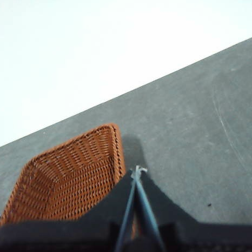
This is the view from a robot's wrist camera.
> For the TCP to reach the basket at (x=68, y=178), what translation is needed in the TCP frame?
left by 12.9 centimeters / down by 18.0 centimeters / forward by 27.6 centimeters
